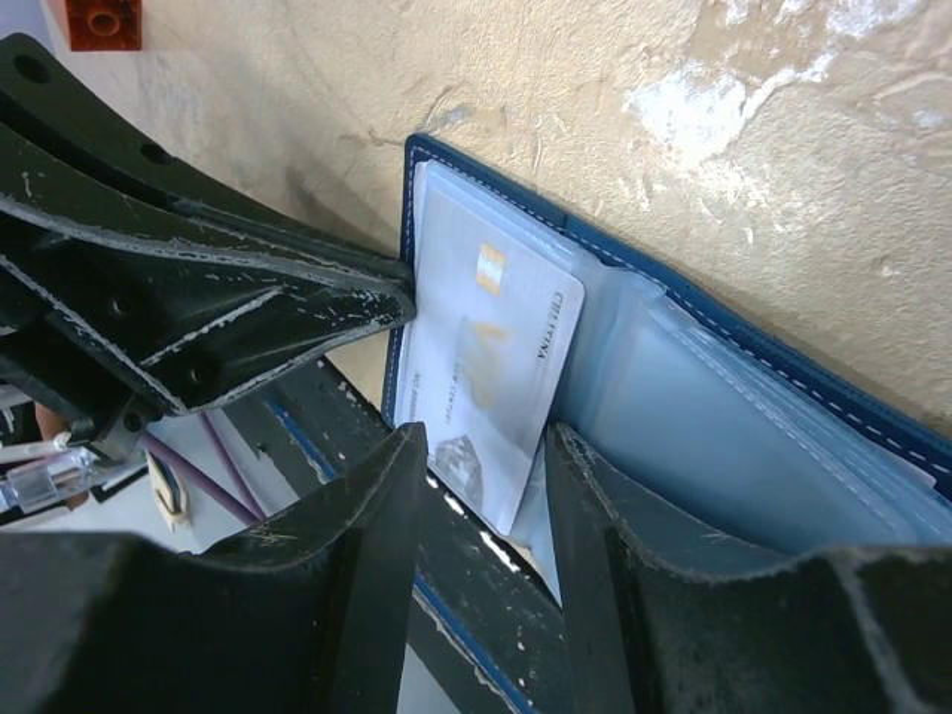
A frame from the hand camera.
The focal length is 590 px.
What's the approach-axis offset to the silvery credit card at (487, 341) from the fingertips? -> Around 19 mm.
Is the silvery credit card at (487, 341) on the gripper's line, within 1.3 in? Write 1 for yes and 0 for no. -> 1
